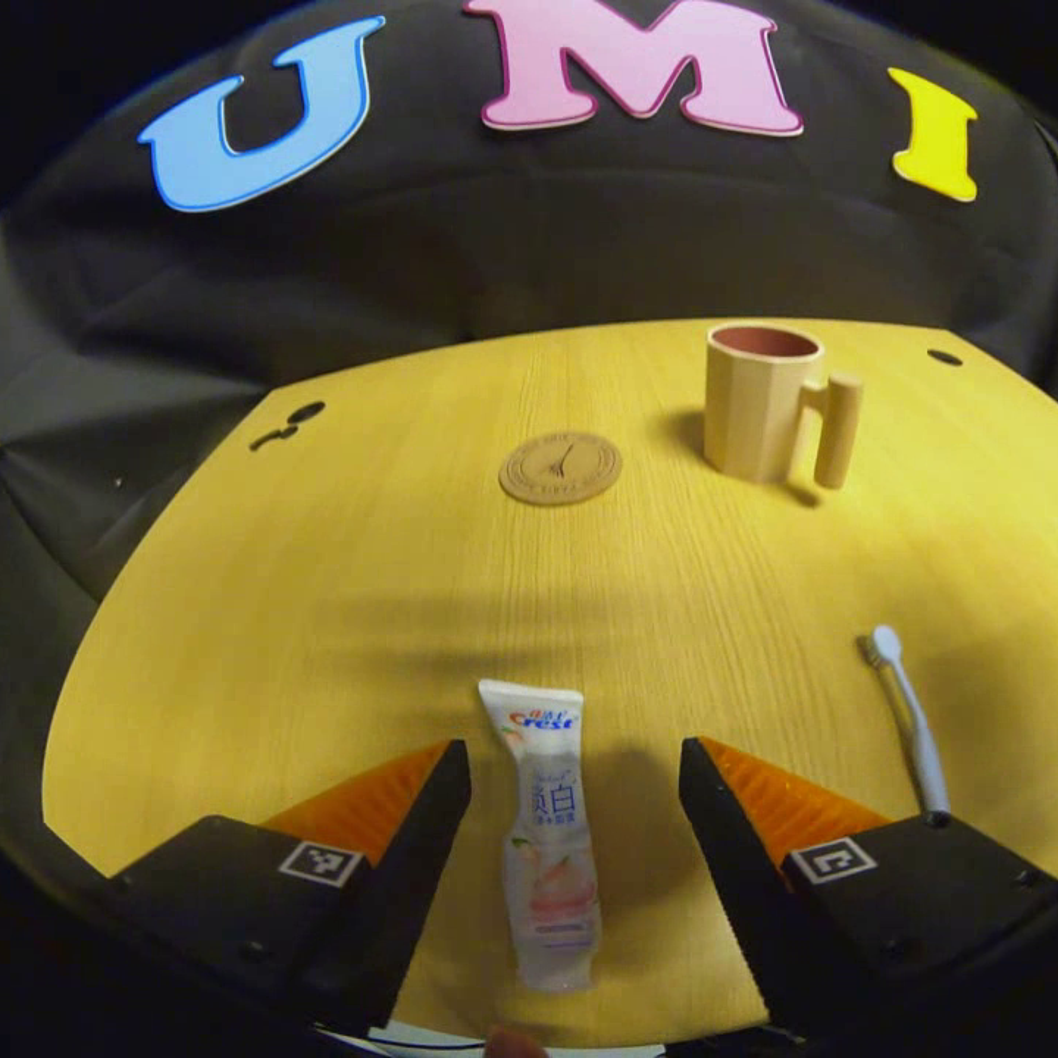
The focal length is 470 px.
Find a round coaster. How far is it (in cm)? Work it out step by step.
Pixel: (560, 469)
Endpoints: (497, 478), (622, 460)
Apparent size = √((622 − 497)² + (478 − 460)²) = 126 px
Real size ≈ 9.1 cm
Distance = focal length × real size ÷ apparent size = 470 × 9.1 ÷ 126 = 33.9 cm
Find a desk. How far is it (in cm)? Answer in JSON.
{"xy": [663, 588], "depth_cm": 24.4}
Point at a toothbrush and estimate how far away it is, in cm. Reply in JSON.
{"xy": [920, 750], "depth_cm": 14.5}
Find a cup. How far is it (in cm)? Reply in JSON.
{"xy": [769, 403], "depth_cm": 25.2}
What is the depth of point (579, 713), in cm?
19.1
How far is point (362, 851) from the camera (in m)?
0.07
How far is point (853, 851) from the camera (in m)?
0.06
